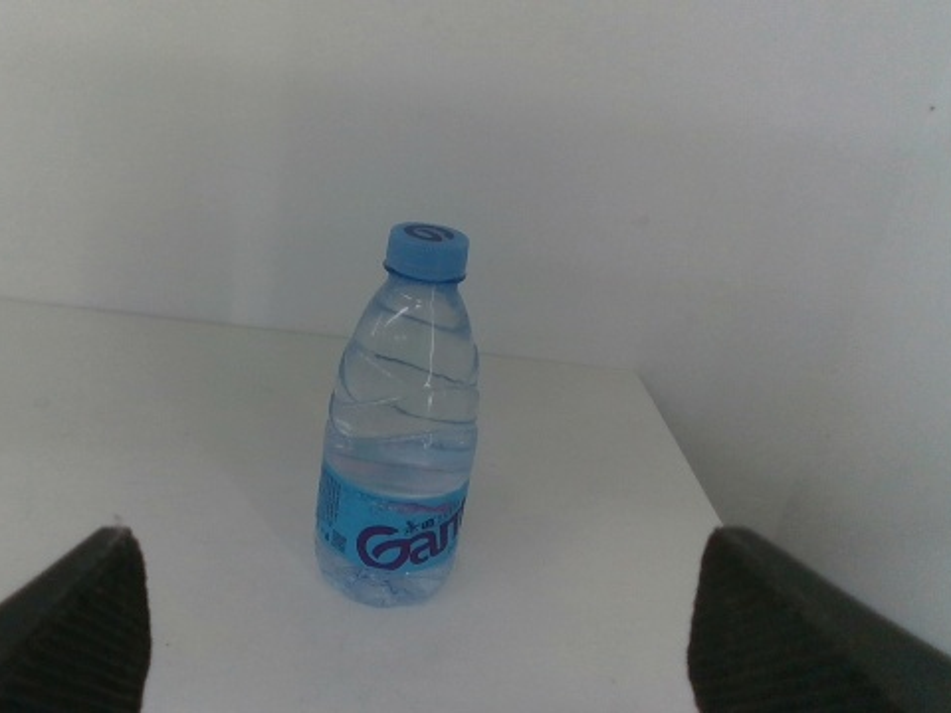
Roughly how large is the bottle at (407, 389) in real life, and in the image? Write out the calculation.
True size ~ 16.3 cm
Edge pixels: (374, 605), (433, 227)
Size in the image = sqrt((433 - 374)**2 + (605 - 227)**2) = 383 px
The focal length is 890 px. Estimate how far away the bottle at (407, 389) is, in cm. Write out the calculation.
Distance from the camera = focal length * true size / size in the image = 890 * 16.3 / 383 = 37.9 cm
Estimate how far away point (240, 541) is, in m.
0.43
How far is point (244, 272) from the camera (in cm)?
63.1
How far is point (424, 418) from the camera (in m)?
0.35
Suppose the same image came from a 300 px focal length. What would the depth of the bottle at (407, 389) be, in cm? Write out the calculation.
Distance from the camera = focal length * true size / size in the image = 300 * 16.3 / 383 = 12.8 cm
